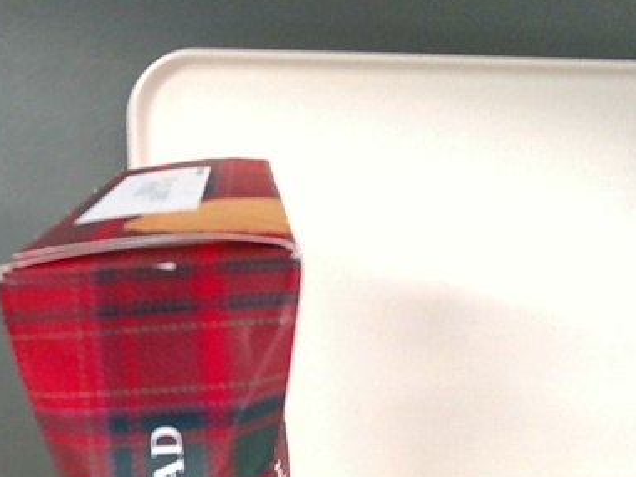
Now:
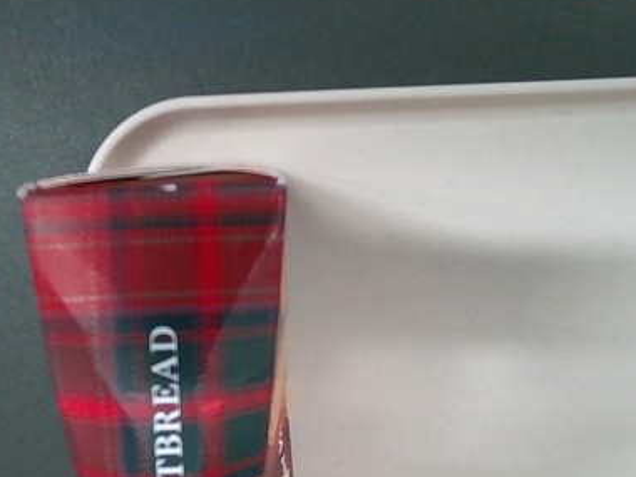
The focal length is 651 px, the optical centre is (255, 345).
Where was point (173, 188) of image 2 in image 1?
moved
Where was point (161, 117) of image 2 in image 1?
[173, 61]
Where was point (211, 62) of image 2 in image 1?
[202, 33]
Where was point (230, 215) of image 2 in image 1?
moved
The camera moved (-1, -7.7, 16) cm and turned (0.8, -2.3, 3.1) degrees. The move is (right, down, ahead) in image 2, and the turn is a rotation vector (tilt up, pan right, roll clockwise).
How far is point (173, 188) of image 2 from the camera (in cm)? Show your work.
Same point in image 1: it moved, so can't triangulate
Estimated depth ≈ 9.1 cm
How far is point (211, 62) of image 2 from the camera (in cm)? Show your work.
Same point in image 1: (202, 33)
Lens distortion: small
With the camera's turn undone = (202, 33) rotated by (-0.8, 2.3, -3.1) degrees = (212, 48)
Parallax in y = 48 - 62 = -14 px
Pixels from centre = 48 - 345 = -297 px
Depth = (focal length · move down - pixels from centre · move ahead) / parallax = (651 · (-7.7) - (-297) · 16) / (-14) = (-5012.7 - (-4752)) / (-14) = -260.7 / (-14) = 18.6 cm
